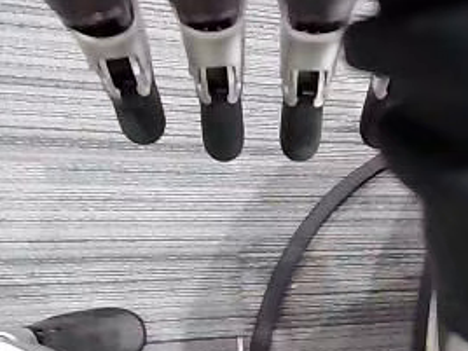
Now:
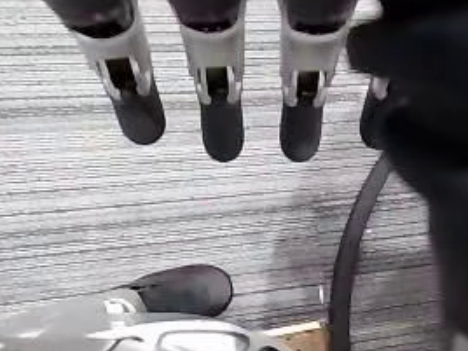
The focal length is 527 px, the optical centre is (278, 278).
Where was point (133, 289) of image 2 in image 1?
[34, 329]
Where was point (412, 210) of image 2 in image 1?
[339, 268]
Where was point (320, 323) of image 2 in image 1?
out of view
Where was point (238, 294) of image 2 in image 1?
[152, 341]
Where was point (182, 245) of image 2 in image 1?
[97, 286]
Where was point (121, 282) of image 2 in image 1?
[26, 321]
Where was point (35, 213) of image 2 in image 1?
out of view
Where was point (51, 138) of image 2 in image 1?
out of view
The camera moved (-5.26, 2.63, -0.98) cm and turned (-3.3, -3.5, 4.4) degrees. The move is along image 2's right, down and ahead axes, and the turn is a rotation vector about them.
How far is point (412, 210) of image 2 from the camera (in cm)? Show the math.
Match in image 1: (339, 268)
Lens distortion: small
Without the rotation = (339, 268) rotated by (3.3, 3.5, -4.4) degrees = (370, 231)
Shift in x = 370 - 412 = -42 px
Pixels from centre = 370 - 278 = 92 px
Depth = (focal length · move right - pixels from centre · move ahead) / shift = (527 · (-5.26) - 92 · (-0.98)) / (-42) = (-2772.02 - (-90.16)) / (-42) = -2681.86 / (-42) = 63.9 cm
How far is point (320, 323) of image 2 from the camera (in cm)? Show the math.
Match in image 1: out of view, so can't triangulate
Depth by eye ≈ 60.9 cm
